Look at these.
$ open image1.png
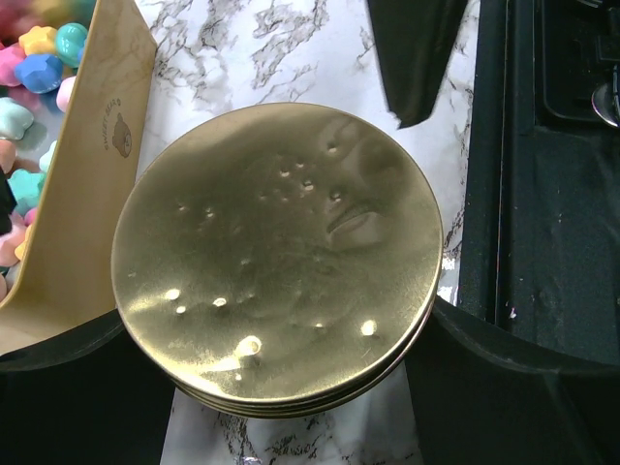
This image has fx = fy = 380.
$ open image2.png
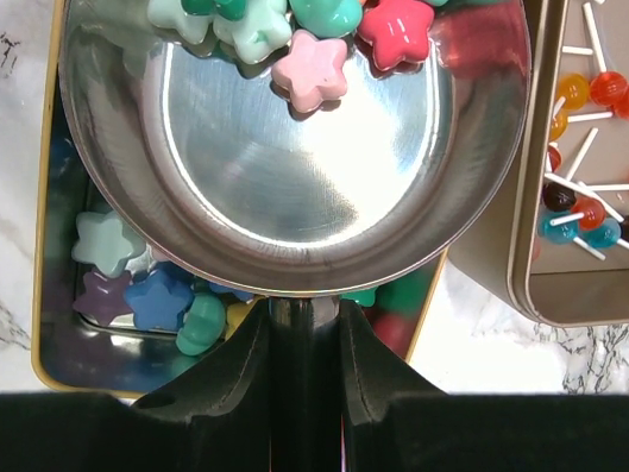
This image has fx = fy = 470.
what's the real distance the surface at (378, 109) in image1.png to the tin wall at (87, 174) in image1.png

Approximately 138 mm.

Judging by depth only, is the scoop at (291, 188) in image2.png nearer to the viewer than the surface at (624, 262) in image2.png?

yes

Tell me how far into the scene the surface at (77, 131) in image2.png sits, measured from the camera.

It's roughly 119 mm from the lens.

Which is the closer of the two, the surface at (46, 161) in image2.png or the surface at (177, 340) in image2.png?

Should be the surface at (46, 161) in image2.png.

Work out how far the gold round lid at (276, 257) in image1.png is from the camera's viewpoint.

Estimated at 89 mm.

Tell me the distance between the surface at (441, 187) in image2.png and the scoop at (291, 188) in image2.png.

Looks like 46 mm.

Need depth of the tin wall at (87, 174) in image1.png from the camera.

I'd estimate 150 mm.

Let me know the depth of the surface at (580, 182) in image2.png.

Maybe 208 mm.

